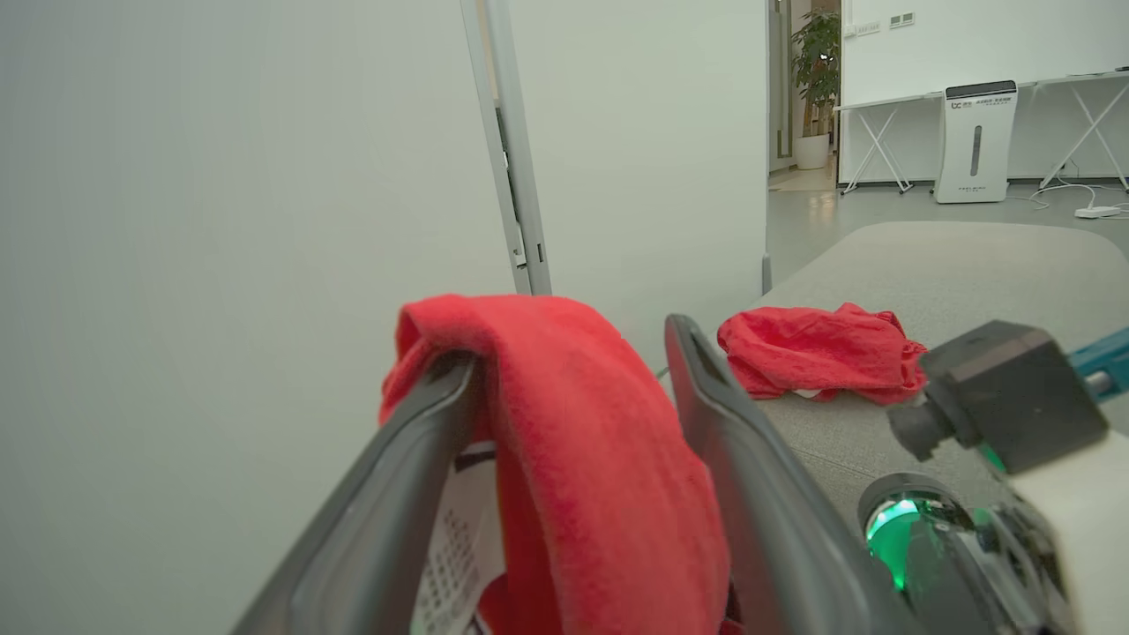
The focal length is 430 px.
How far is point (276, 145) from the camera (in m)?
0.51
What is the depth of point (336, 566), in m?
0.05
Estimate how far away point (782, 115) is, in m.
4.45
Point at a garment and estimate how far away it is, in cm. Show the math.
Pixel: (801, 349)
Edges: (819, 400), (823, 310)
Size in pixels = √((823 - 819)² + (400 - 310)²) = 90 px
True size ≈ 10.1 cm
Distance from the camera = focal length × true size / size in pixels = 430 × 10.1 / 90 = 48.3 cm
